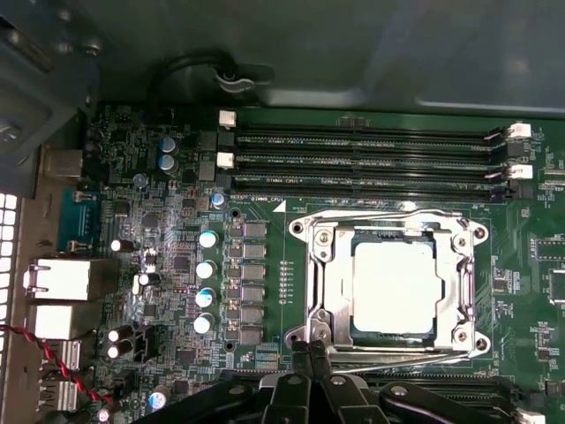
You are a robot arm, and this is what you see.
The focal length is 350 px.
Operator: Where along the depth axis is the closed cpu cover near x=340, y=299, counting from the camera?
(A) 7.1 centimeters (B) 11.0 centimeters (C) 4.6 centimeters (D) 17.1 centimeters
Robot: D
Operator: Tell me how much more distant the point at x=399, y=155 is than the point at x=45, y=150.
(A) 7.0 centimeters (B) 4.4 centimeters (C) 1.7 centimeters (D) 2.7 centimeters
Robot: D
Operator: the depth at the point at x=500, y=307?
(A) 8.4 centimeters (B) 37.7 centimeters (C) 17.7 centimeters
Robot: C
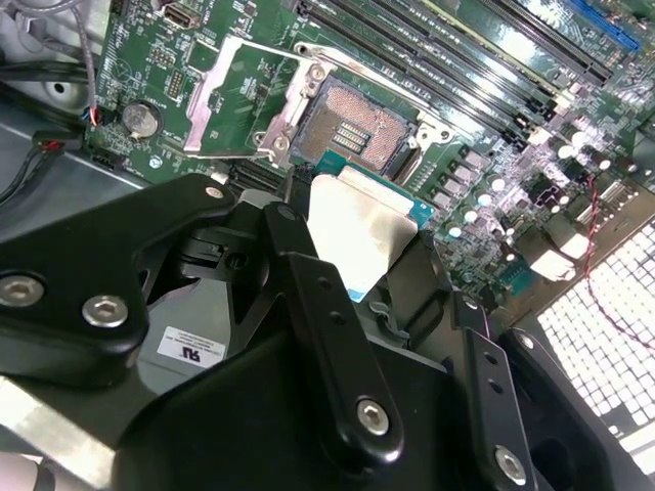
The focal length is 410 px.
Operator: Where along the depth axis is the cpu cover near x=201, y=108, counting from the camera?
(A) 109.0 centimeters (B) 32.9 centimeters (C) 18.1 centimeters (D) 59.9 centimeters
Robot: C
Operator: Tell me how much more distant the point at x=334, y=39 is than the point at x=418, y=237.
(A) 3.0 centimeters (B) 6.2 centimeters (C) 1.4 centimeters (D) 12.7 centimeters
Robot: B
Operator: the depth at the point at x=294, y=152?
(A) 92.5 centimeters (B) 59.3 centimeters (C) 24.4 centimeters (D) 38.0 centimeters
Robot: C
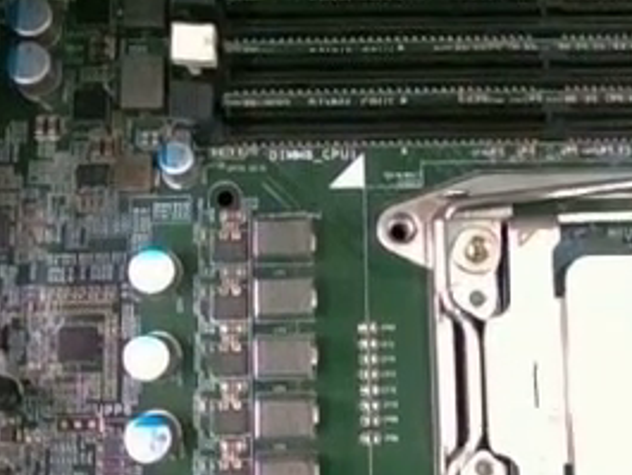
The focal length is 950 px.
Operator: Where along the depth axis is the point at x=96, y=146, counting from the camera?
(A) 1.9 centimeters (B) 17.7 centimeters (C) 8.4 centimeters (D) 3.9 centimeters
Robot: B
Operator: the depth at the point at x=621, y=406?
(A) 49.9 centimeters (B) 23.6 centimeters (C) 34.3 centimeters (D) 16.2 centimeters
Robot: D
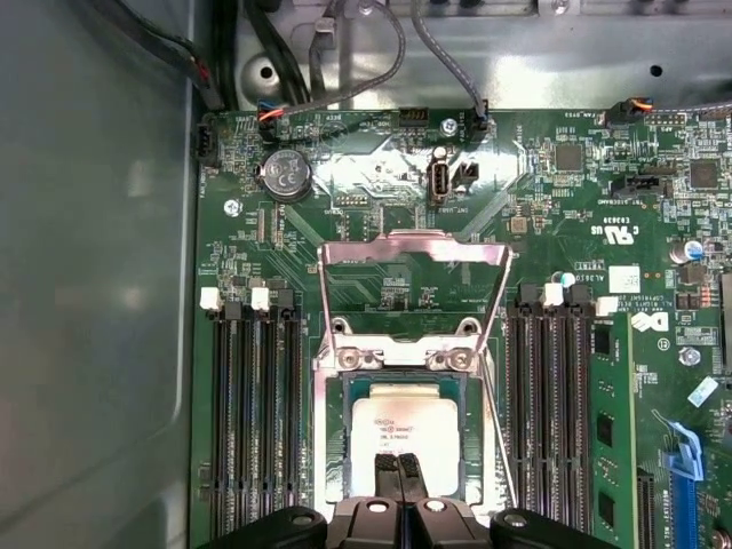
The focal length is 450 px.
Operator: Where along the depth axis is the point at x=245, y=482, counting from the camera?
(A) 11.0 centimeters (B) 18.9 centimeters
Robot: B
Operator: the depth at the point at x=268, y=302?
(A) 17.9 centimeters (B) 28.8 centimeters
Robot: A
